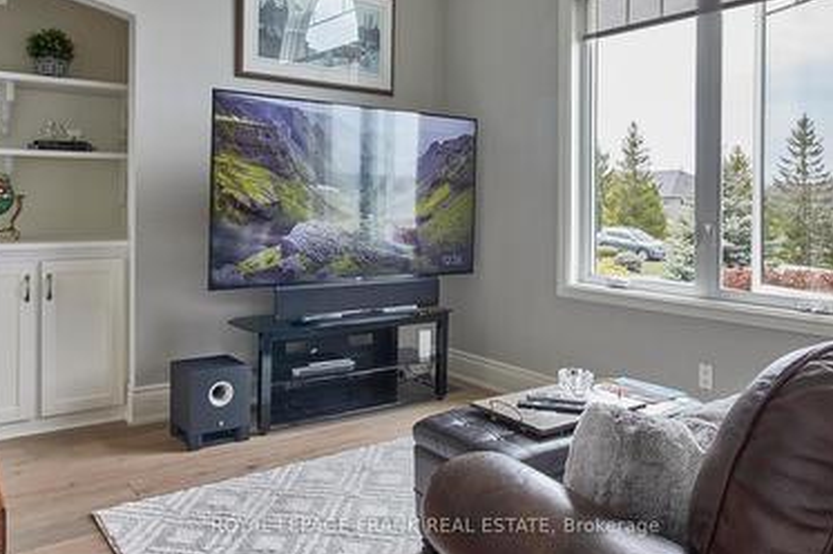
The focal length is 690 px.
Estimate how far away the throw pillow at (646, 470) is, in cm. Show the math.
Edges: (725, 398), (676, 542)
Actual size ≈ 25.2 cm
Size in pixels = √((725 - 676)² + (542 - 398)²) = 152 px
Depth = focal length · actual size / size in pixels = 690 · 25.2 / 152 = 114.4 cm
